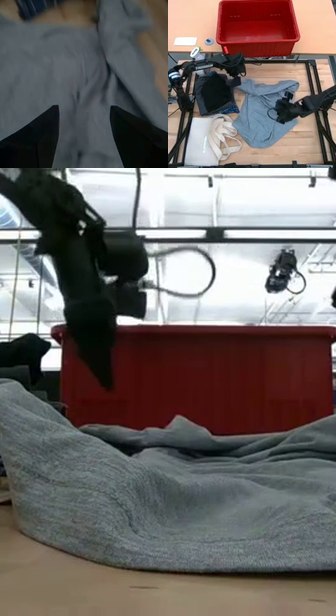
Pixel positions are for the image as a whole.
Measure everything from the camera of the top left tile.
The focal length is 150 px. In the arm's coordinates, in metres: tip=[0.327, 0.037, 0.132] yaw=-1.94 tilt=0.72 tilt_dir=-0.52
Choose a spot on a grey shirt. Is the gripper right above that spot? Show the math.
Grey shirt: at (14, 84)
Spot straight below the gripper: (65, 126)
Gap right in the image ≈ -0.088 m
Gap up in the image ≈ 0.068 m
Image right, in the arm's axes = (cos(yaw), sin(yaw)) = (cos(-1.94), sin(-1.94)) = (-0.361, -0.933)
Image up, in the arm's axes = (-sin(yaw), cos(yaw)) = (0.933, -0.361)
Move = gap right × image right + gap up × image up = -0.088 × (-0.361, -0.933) + 0.068 × (0.933, -0.361) = (0.095, 0.058) m
Target = tip + move = (0.327, 0.037) + (0.095, 0.058) = (0.422, 0.095) m
Distance to move = √(0.095² + 0.058²) = 0.111 m
Lined up (within 0.02 m)? 0.111 ≥ 0.02, so no
